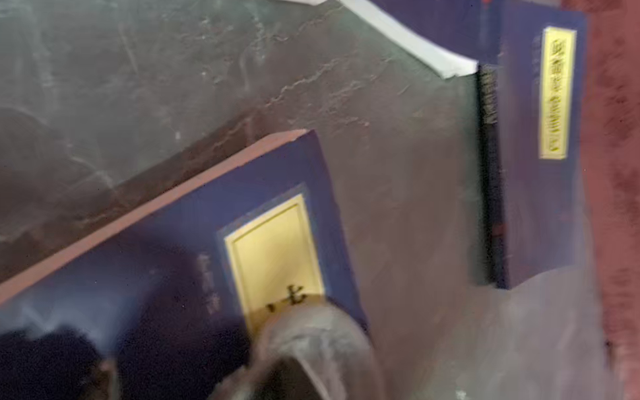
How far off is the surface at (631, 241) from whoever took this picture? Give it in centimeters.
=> Roughly 64 cm.
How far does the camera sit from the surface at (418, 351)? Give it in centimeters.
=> I'd say 24 cm.
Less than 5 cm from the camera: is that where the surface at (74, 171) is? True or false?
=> false
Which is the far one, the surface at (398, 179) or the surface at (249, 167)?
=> The farther one is the surface at (398, 179).
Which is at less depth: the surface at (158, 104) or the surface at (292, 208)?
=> The surface at (158, 104), I think.
